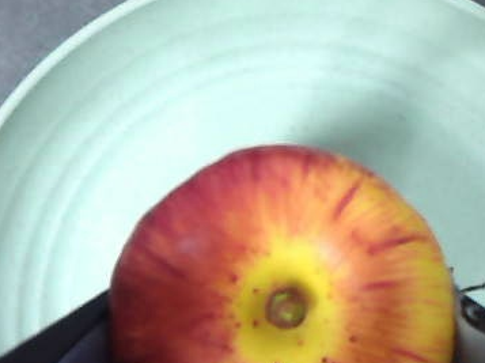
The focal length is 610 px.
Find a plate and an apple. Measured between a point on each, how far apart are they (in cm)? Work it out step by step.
Plate: at (367, 64), depth ≈ 18.7 cm
Apple: at (283, 292), depth ≈ 10.5 cm
Difference in the image plane ≈ 6.1 cm
Depth difference = 18.7 - 10.5 = 8.2 cm
Distance = √(difference in the image plane² + depth difference²) = √(6.1² + 8.2²) = 10.2 cm
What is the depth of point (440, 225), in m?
0.19
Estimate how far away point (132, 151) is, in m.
0.19
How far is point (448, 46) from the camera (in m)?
0.18
